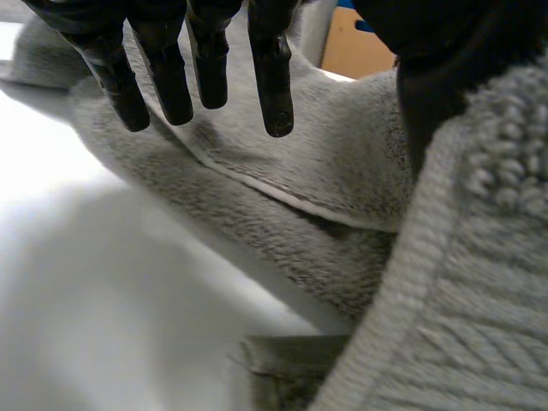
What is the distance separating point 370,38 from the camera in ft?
3.976

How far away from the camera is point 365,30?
3.963 feet
